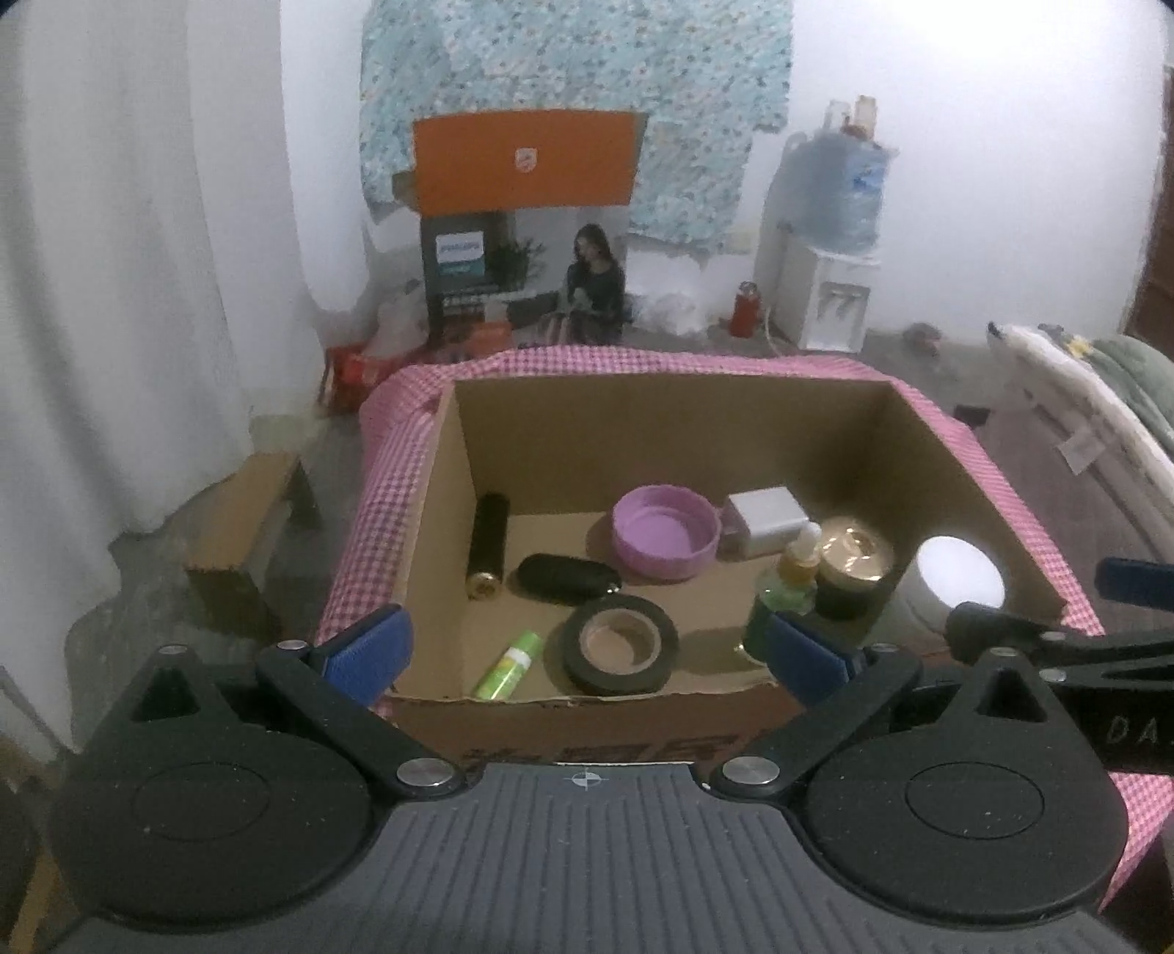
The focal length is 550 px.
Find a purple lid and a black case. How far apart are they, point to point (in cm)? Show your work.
Purple lid: at (664, 531), depth ≈ 36.3 cm
Black case: at (565, 579), depth ≈ 32.6 cm
Offset across the image ≈ 6.9 cm
Depth offset = 36.3 - 32.6 = 3.7 cm
Total distance = √(offset across the image² + depth offset²) = √(6.9² + 3.7²) = 7.8 cm
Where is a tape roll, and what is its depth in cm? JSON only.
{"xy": [621, 643], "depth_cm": 29.6}
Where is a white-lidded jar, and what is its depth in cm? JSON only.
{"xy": [960, 571], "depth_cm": 20.4}
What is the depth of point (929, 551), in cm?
21.3
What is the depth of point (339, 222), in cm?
129.8
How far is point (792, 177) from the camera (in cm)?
152.1
